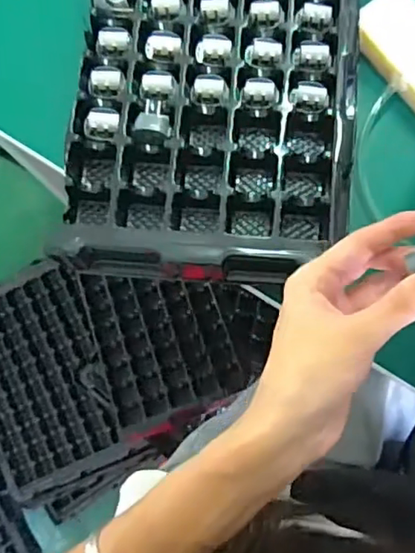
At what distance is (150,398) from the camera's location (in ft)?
2.772

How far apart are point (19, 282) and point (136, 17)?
71.4cm

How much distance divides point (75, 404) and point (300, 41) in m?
0.809

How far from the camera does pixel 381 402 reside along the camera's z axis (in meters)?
0.499

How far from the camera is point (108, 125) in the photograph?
0.417 meters

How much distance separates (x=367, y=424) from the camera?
50.7 cm

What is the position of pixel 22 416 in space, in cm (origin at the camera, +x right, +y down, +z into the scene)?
(-32.5, 24.9, 107.2)

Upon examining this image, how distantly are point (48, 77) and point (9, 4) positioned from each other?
7.3cm

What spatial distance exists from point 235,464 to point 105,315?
0.659 metres

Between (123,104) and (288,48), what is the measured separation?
127mm

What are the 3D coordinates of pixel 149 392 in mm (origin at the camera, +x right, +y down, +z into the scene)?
(-81, 167, 848)

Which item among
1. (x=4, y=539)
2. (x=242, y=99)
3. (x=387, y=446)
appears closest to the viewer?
(x=242, y=99)

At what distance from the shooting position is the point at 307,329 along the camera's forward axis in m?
0.271

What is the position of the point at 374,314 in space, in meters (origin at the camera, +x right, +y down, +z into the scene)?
(0.080, 0.018, 0.268)

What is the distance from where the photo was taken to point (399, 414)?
51.5 centimetres

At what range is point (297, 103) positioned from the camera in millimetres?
409

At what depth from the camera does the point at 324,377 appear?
264 mm

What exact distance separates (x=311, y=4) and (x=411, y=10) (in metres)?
0.089

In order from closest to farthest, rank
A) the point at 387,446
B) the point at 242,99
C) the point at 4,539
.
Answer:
the point at 242,99, the point at 387,446, the point at 4,539

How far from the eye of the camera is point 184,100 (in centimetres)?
41.6

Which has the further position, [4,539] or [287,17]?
[4,539]

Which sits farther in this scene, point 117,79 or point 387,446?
point 387,446
